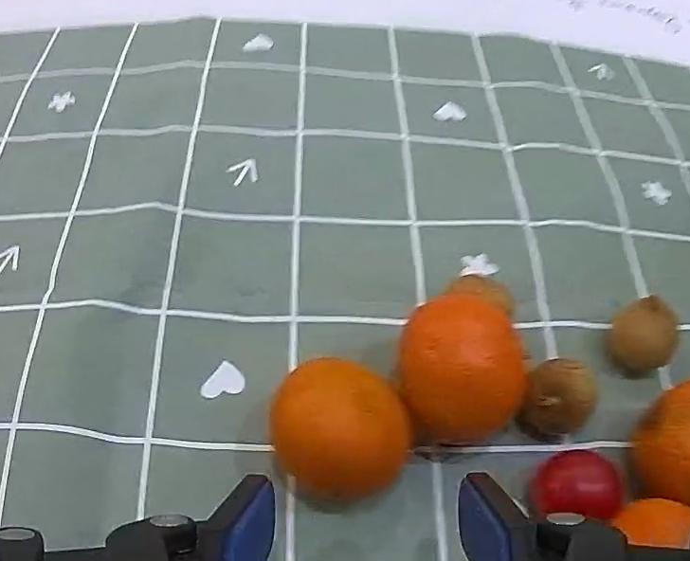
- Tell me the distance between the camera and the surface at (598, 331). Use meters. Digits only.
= 0.260
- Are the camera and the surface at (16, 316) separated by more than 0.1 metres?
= yes
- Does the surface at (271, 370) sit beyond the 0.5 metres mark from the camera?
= no
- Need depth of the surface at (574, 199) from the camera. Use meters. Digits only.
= 0.302
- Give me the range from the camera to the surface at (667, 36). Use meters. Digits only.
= 0.409
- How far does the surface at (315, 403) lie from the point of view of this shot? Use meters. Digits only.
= 0.198
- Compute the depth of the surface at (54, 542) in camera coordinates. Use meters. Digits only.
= 0.197
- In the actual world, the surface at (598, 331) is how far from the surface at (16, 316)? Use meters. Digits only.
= 0.222
